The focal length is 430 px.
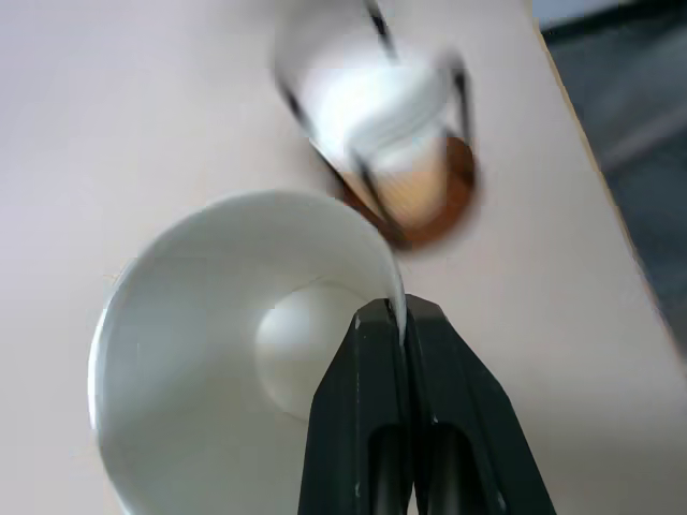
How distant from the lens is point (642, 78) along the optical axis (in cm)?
86.9

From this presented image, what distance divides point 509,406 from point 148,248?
86mm

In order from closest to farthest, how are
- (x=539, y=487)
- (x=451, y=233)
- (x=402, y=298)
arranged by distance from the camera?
(x=539, y=487) < (x=402, y=298) < (x=451, y=233)

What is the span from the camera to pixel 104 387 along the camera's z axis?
0.10m

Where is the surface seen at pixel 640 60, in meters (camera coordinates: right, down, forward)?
(0.621, -0.417, 0.874)

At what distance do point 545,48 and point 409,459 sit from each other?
0.32 m

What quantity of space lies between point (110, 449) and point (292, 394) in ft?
0.22

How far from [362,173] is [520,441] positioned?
14.6cm

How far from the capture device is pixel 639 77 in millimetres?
870

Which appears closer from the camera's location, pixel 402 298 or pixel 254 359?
pixel 402 298

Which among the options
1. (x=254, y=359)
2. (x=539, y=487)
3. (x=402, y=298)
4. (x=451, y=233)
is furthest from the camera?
(x=451, y=233)

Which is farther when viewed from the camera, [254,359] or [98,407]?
[254,359]

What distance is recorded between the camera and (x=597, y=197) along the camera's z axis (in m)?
0.25

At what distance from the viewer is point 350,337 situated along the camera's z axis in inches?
2.96

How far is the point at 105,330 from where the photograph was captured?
0.322 feet

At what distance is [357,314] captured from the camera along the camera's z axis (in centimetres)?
8.1

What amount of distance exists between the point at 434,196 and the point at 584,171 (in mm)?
97

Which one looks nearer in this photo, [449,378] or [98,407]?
[449,378]

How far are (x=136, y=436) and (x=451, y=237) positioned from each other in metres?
0.21

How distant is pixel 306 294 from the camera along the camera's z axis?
0.15 metres

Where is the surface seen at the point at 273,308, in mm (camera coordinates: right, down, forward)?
(-25, 18, 153)

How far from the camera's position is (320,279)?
0.15 m

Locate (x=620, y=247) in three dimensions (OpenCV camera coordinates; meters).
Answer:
(0.160, -0.007, 0.242)
